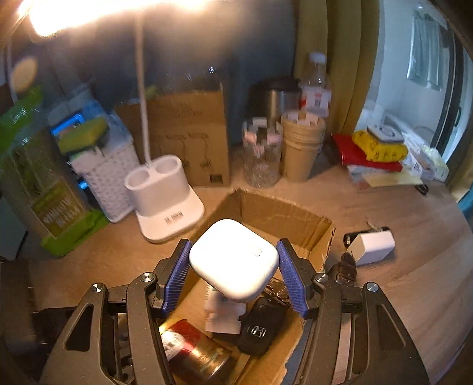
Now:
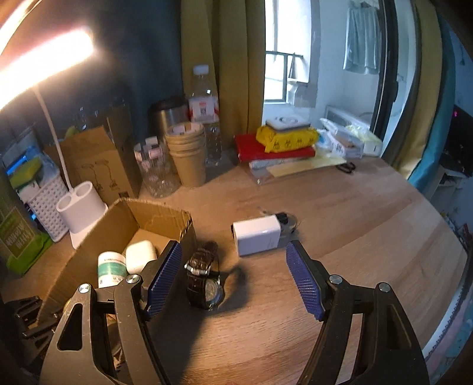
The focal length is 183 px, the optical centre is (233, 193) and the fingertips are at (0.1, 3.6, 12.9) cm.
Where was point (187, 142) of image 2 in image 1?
[311, 134]
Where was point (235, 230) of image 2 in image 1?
[361, 241]
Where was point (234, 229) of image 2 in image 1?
[359, 240]
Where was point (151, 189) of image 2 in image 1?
[254, 177]
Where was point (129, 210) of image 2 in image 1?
[240, 202]
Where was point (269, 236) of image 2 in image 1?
[384, 251]
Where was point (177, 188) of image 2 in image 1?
[277, 179]
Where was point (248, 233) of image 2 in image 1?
[374, 247]
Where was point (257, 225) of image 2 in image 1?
[379, 240]
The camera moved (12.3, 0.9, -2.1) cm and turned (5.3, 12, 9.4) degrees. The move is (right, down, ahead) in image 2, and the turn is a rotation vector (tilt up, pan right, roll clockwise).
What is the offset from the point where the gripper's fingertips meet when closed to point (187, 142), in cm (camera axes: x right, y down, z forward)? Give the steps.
Match in image 1: (311, 134)
Lens distortion: too large to triangulate
Estimated depth ≈ 28.6 cm
Right of the camera ≈ -7.6 cm
Down from the camera ≈ -8.5 cm
Offset = (right, down, depth) − fingertips = (-7.6, -8.5, 28.6) − (0.1, 3.6, 12.9) = (-7.7, -12.1, 15.7) cm
Between the fingers? no
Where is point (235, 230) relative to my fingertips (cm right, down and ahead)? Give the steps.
Match in image 1: (361, 241)
Lens distortion: too large to triangulate
Estimated depth ≈ 21.7 cm
Right of the camera = (x − centre x) × depth / focal length = (235 − 233) × 21.7 / 183 = 0.2 cm
Down from the camera = (y − centre y) × depth / focal length = (230 − 193) × 21.7 / 183 = 4.4 cm
Offset = (right, down, depth) − fingertips = (0.2, 4.4, 21.7) − (0.1, 3.6, 12.9) = (0.1, 0.8, 8.8) cm
Between the fingers? no
